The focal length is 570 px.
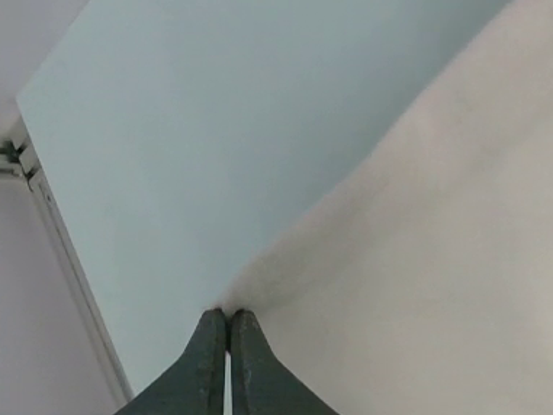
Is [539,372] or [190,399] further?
[539,372]

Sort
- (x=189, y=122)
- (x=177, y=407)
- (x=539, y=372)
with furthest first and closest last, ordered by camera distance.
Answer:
(x=189, y=122) > (x=539, y=372) > (x=177, y=407)

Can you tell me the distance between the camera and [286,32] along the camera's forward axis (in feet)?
1.170

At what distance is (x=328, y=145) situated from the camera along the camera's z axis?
340 mm

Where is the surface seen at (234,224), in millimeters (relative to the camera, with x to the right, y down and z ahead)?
(-29, 12, 380)

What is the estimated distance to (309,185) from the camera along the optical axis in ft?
1.140

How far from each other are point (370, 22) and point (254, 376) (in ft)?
0.877

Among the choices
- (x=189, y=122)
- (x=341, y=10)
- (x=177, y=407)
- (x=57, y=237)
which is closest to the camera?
(x=177, y=407)

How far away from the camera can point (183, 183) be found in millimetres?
406

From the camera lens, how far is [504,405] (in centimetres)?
27.9

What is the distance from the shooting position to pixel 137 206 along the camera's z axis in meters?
0.434

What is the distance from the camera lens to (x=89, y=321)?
52.7 cm

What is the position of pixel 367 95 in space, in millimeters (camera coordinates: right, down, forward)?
(50, -61, 324)

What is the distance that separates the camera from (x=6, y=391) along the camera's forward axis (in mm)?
450

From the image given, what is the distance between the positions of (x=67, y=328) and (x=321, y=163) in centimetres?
33.1

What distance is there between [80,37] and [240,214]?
0.725 feet

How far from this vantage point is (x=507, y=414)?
0.279 m

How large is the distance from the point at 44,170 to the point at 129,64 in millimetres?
139

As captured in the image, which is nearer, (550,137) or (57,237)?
(550,137)

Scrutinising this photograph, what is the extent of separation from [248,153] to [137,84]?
120 mm

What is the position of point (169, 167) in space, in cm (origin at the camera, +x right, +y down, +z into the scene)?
(-7.9, -2.9, 41.5)

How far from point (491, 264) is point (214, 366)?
21.6 cm

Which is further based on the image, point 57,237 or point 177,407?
point 57,237
